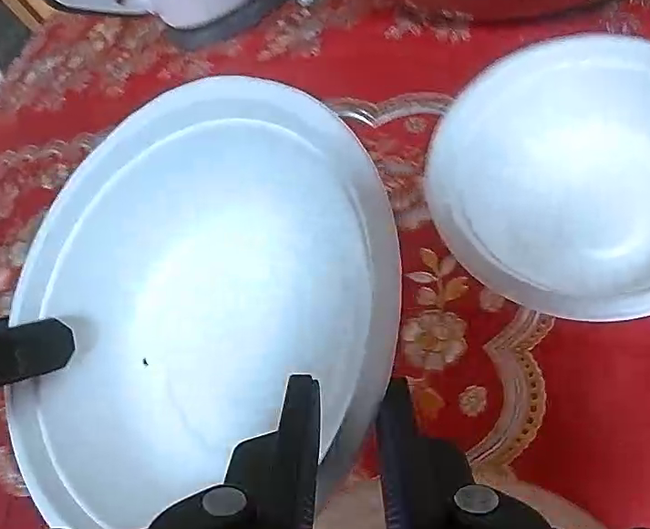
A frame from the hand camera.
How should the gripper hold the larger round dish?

Pinch its rim gently, keeping it steady.

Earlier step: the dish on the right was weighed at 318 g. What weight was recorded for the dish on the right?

It was recorded as 318 g.

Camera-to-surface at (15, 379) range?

~16.6 centimeters

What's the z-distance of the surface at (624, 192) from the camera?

~21.8 centimeters

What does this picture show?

A black gripper is at the edge of a large pale, round plate-like dish on a red patterned cloth, with another pale round dish to the right.

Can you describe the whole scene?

Two pale, shiny round dishes rest on a red cloth decorated with gold and cream floral patterns. Black gripper fingers reach in from the bottom, and another black piece overlaps the left side of the larger dish. Parts of a whitish object and a red object show along the top edge.

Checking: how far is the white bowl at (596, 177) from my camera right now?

~22.6 centimeters

